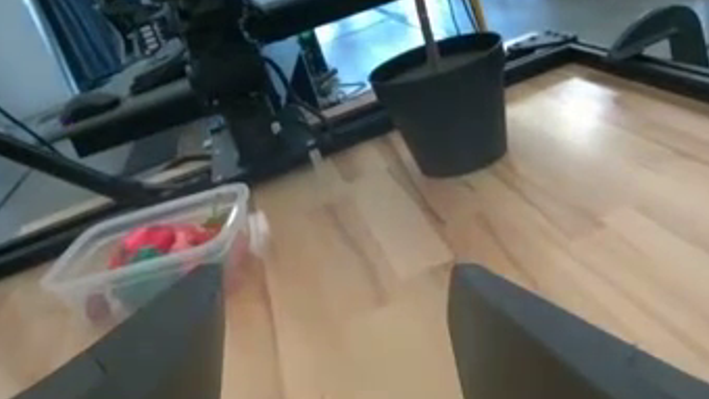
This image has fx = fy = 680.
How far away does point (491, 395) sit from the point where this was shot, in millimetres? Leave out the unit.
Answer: 94
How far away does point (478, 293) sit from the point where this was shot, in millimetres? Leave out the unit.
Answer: 96
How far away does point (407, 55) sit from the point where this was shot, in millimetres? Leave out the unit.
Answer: 653
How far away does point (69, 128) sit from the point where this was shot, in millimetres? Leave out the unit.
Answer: 1140
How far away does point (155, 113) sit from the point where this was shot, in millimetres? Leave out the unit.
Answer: 1127
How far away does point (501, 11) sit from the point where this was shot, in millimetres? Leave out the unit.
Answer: 4339
